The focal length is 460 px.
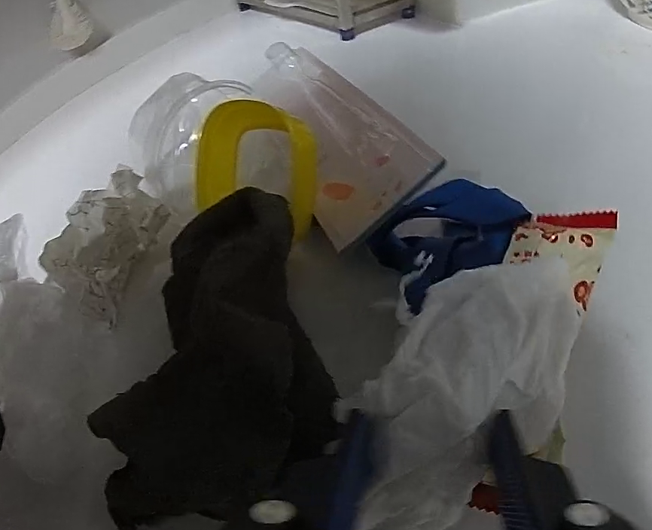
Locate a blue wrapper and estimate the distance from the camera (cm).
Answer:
(456,228), 16.6 cm

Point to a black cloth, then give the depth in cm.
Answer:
(230, 348), 14.0 cm

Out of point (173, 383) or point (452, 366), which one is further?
point (173, 383)

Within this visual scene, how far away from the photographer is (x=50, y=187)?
31.9cm

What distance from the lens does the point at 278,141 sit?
0.196m

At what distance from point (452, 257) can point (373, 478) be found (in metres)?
0.085

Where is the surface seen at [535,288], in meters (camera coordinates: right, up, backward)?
(0.058, -0.006, -0.119)

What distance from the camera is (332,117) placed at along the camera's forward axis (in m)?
0.217

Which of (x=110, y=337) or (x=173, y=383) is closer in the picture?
(x=173, y=383)

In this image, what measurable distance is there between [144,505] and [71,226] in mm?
126

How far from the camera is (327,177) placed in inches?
7.91

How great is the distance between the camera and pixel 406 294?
0.522 feet

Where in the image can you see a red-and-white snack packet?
[577, 251]

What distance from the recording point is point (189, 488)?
0.127m

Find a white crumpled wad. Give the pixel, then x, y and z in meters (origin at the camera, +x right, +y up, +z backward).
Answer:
(486, 348), at (0.041, -0.021, -0.112)

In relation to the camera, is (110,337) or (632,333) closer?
(632,333)

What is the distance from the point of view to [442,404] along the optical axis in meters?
0.106

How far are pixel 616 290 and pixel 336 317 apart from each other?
11.8 cm

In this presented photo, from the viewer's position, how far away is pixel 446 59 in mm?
315

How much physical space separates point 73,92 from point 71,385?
0.382 m

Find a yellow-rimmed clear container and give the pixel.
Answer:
(253,145)

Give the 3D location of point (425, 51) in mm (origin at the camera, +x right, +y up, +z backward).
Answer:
(69, 168, -328)
